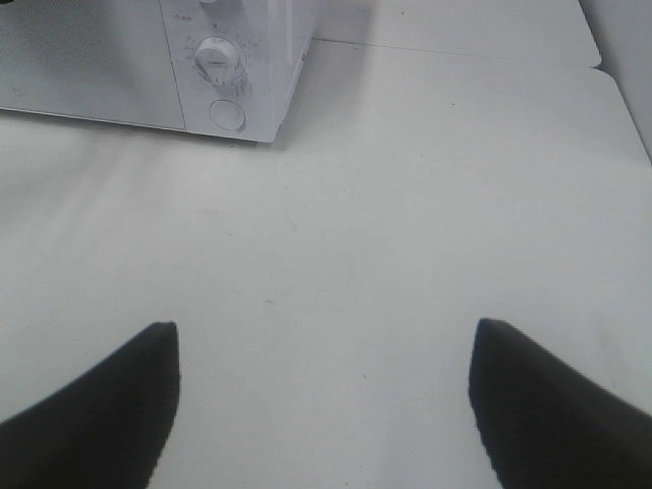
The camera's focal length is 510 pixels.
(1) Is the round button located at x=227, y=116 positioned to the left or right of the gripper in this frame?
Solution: Left.
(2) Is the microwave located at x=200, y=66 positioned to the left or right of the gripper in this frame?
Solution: Left.
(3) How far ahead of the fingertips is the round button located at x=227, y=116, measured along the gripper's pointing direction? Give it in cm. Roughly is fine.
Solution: Approx. 41 cm.
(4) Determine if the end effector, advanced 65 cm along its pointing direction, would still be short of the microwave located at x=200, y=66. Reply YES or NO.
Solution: NO.
